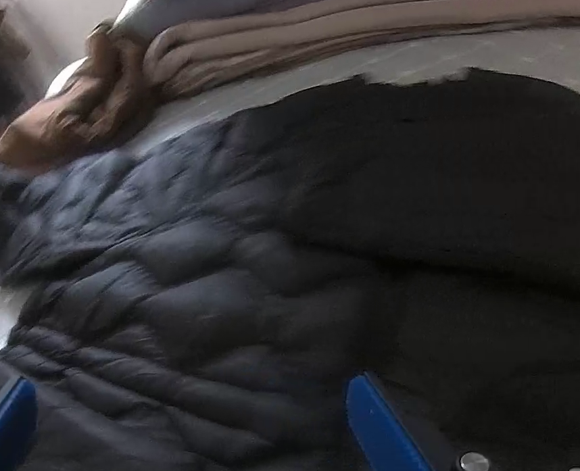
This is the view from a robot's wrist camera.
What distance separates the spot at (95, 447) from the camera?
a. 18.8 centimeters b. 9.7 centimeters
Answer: a
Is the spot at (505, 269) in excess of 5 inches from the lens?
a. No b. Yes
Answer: b
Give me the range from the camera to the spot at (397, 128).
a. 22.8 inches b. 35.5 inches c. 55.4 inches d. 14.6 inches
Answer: d
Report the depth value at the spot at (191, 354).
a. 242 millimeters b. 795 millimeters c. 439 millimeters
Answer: a
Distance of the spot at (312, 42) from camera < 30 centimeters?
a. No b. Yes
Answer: a
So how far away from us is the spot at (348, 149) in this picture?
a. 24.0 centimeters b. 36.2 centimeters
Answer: b
